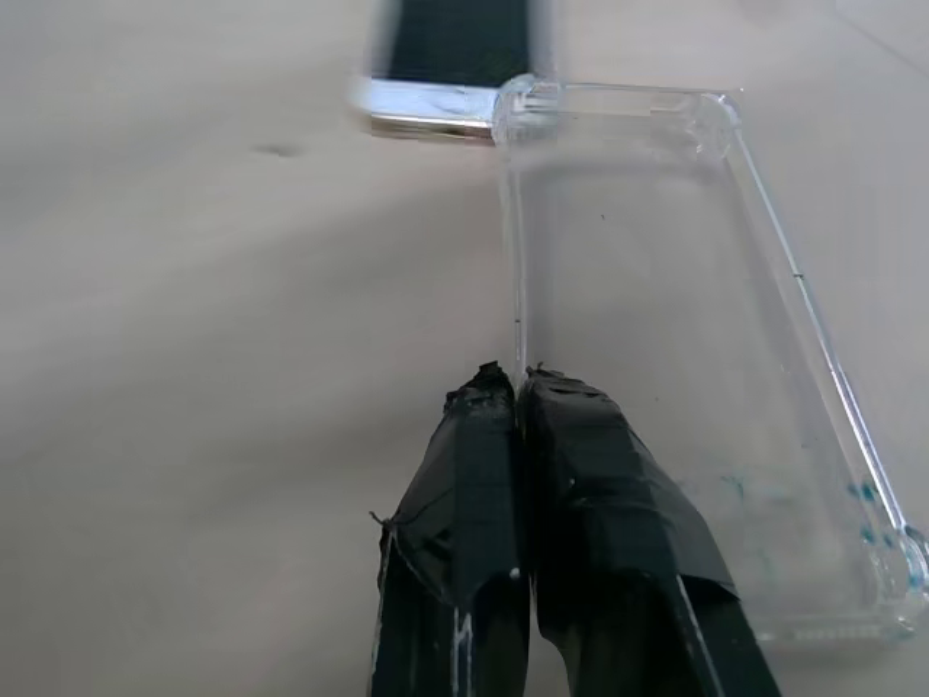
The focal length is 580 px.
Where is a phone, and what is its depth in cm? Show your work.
Location: (446, 57)
Opposite edges: (373, 65), (535, 71)
Span in pixels = √((535 - 373)² + (71 - 65)²) = 162 px
Actual span ≈ 4.9 cm
Distance from the camera = focal length · actual span / span in pixels = 580 · 4.9 / 162 = 17.5 cm
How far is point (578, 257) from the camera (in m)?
0.14
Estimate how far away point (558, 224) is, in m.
0.15
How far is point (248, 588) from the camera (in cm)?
9.3
